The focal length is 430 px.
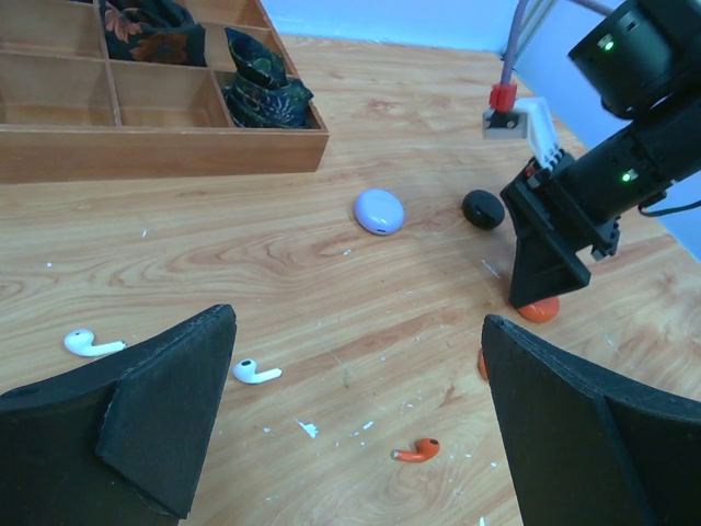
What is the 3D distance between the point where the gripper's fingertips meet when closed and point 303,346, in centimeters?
17.7

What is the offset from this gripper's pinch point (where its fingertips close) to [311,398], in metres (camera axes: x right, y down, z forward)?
(-0.031, 0.072, 0.147)

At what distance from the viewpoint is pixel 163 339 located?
0.108 m

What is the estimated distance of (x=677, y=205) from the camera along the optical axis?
691 mm

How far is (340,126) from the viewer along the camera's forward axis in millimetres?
493

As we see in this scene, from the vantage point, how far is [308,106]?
1.351 ft

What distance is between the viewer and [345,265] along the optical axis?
0.375m

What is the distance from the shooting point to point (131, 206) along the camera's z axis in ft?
1.101

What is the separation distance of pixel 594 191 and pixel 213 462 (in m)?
0.322

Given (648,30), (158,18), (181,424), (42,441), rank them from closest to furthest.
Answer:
(42,441), (181,424), (648,30), (158,18)

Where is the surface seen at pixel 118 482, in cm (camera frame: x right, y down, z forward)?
(-4.5, 4.1, 8.0)

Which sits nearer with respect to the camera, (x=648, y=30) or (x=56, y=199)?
(x=648, y=30)

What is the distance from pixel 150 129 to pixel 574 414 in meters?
0.338

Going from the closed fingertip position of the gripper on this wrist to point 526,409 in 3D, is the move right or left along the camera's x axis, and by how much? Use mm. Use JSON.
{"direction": "right", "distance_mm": 44}

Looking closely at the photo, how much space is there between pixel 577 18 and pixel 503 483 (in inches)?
31.62

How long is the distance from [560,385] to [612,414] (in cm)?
1.8

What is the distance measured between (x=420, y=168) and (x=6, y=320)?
1.327ft

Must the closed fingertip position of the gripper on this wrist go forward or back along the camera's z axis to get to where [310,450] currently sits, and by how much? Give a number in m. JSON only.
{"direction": "forward", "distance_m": 0.126}

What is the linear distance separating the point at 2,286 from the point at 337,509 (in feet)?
0.829

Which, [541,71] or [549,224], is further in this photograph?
[541,71]

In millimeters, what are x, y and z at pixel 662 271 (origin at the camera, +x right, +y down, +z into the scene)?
(401, 6, 557)

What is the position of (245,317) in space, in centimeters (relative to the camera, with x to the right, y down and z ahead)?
(-8.2, 3.7, 31.4)

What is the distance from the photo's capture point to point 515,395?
0.379ft

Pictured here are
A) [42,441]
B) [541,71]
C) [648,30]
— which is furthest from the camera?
[541,71]

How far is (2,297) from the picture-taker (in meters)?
0.264

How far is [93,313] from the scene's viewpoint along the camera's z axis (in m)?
0.278
